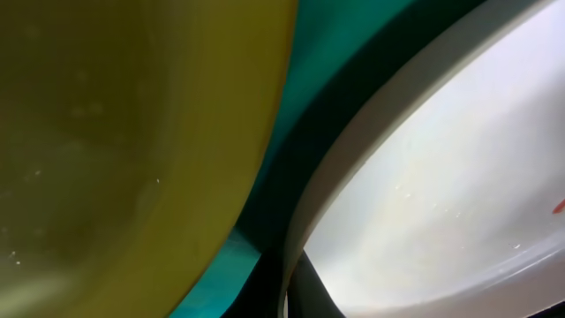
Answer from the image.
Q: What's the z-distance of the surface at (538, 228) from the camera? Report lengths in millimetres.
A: 150 millimetres
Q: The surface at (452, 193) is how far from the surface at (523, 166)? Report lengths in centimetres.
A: 3.1 centimetres
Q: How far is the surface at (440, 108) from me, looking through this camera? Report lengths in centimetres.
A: 7.9 centimetres
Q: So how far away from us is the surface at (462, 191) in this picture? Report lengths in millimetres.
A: 110 millimetres
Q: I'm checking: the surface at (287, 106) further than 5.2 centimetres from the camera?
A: yes
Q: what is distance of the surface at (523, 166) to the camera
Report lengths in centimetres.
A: 11.1 centimetres
